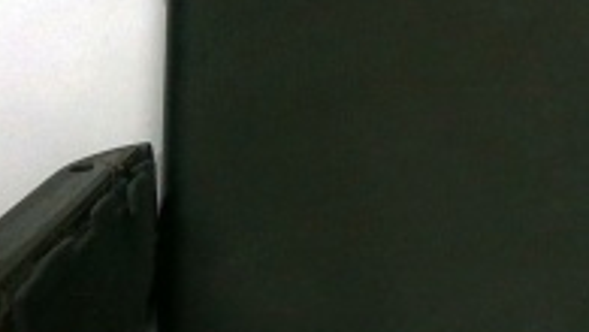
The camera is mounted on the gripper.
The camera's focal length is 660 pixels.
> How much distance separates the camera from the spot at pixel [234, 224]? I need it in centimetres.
~8.9cm.
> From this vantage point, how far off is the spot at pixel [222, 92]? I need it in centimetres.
~9.9cm.
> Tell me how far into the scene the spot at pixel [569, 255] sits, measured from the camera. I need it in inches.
~3.2in.
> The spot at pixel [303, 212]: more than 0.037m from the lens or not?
Yes.
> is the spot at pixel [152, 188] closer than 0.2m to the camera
Yes.
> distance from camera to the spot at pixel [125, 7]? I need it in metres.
~0.125m.
